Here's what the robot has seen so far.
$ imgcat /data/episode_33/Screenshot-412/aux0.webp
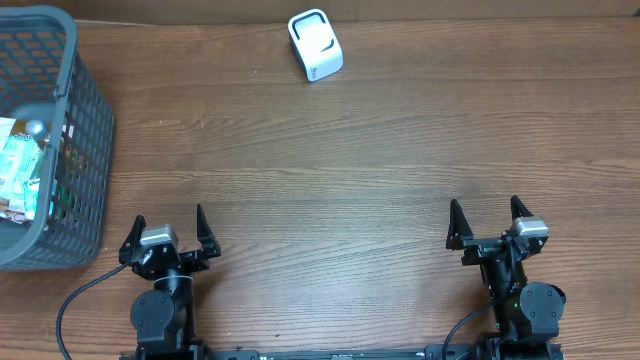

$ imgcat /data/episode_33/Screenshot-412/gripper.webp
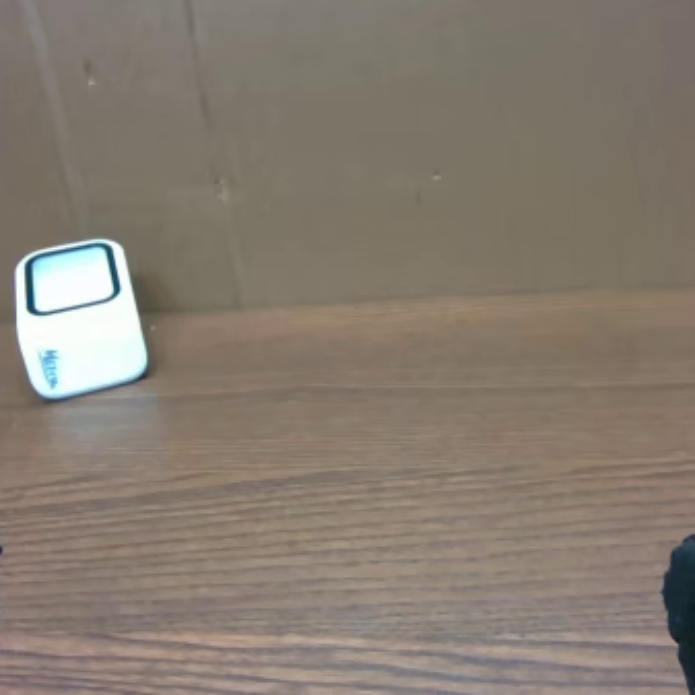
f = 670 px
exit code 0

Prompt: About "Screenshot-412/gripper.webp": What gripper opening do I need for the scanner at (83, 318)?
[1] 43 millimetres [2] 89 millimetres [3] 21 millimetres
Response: 2

